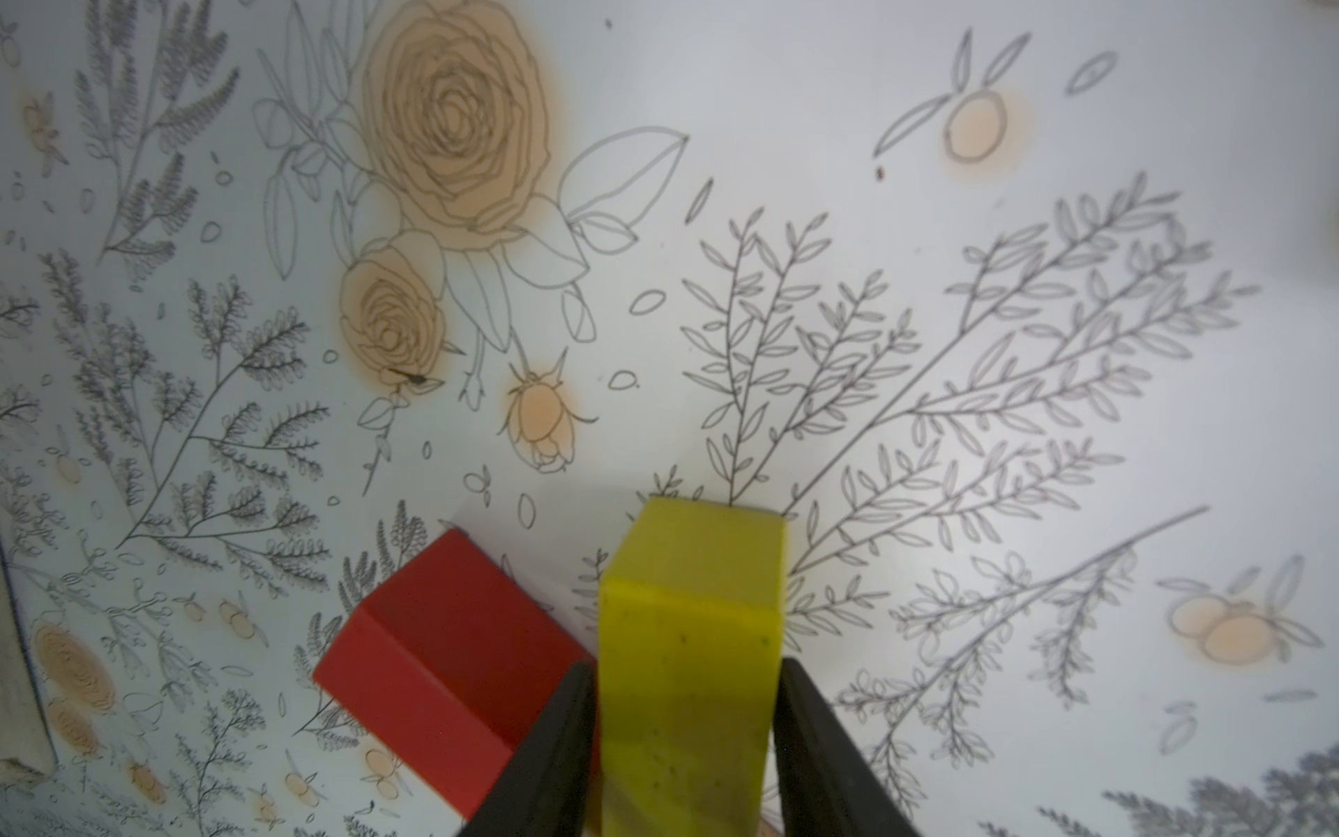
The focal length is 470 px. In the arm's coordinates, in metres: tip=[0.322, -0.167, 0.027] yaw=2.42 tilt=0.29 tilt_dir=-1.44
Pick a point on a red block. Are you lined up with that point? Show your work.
Red block: pixel (448, 637)
Going straight down, the gripper lands at: (677, 681)
Error right in the picture ≈ -0.048 m
Error up in the picture ≈ 0.006 m
Picture right, in the arm's axes = (cos(yaw), sin(yaw)) = (cos(2.42), sin(2.42)) = (-0.751, 0.661)
Picture up, in the arm's axes = (-sin(yaw), cos(yaw)) = (-0.661, -0.751)
Move = error right · picture right + error up · picture up = -0.048 · (-0.751, 0.661) + 0.006 · (-0.661, -0.751) = (0.032, -0.036) m
Target = tip + move = (0.322, -0.167) + (0.032, -0.036) = (0.354, -0.203) m
Length of the move = √(0.032² + (-0.036)²) = 0.048 m
Lined up (within 0.02 m)? 0.048 ≥ 0.02, so no
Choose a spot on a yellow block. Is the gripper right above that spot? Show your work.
Yellow block: pixel (692, 623)
Going straight down, the gripper lands at: (677, 681)
Error right in the picture ≈ 0.005 m
Error up in the picture ≈ 0.024 m
Picture right, in the arm's axes = (cos(yaw), sin(yaw)) = (cos(2.42), sin(2.42)) = (-0.751, 0.661)
Picture up, in the arm's axes = (-sin(yaw), cos(yaw)) = (-0.661, -0.751)
Move = error right · picture right + error up · picture up = 0.005 · (-0.751, 0.661) + 0.024 · (-0.661, -0.751) = (-0.020, -0.015) m
Target = tip + move = (0.322, -0.167) + (-0.020, -0.015) = (0.302, -0.182) m
Length of the move = √((-0.020)² + (-0.015)²) = 0.025 m
Lined up (within 0.02 m)? 0.025 ≥ 0.02, so no
